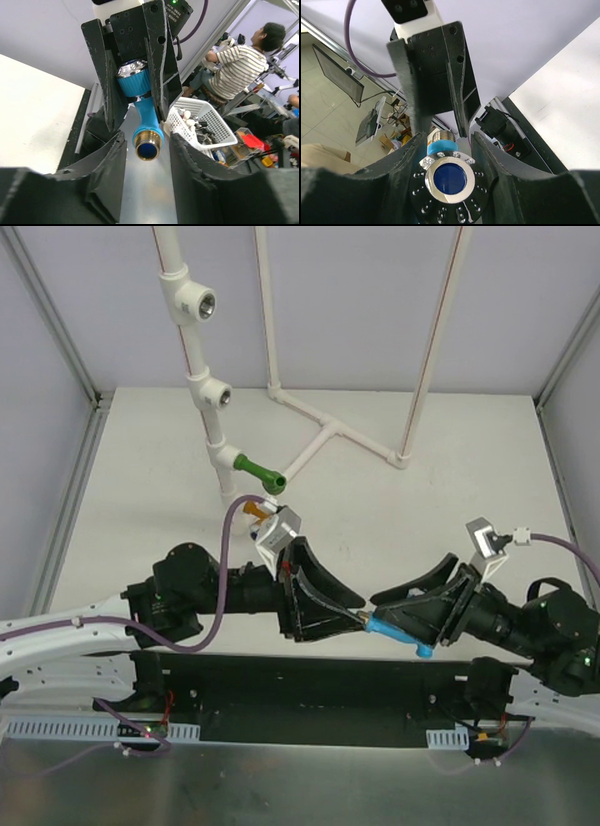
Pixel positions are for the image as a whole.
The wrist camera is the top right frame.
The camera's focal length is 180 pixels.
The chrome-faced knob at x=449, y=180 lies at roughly 3.1 inches from the camera.
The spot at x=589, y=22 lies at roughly 28.4 inches from the camera.
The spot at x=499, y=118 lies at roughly 21.4 inches from the camera.
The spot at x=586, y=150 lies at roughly 16.2 inches from the camera.
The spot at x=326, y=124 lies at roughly 107.9 inches from the camera.
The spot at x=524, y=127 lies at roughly 24.2 inches from the camera.
